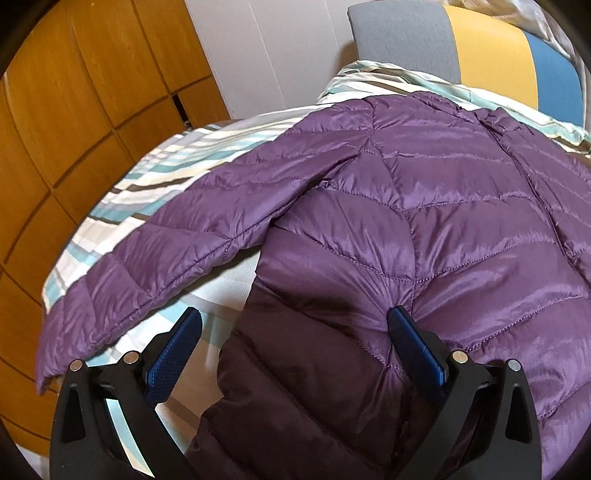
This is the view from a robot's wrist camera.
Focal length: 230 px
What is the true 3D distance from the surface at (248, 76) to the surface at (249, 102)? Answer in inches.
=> 7 in
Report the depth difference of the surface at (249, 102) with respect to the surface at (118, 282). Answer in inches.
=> 41 in
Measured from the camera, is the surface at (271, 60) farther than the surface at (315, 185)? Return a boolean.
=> True
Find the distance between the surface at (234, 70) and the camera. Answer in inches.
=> 40 in
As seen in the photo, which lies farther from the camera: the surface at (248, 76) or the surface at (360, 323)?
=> The surface at (248, 76)
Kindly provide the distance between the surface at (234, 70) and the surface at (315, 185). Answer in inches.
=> 54 in
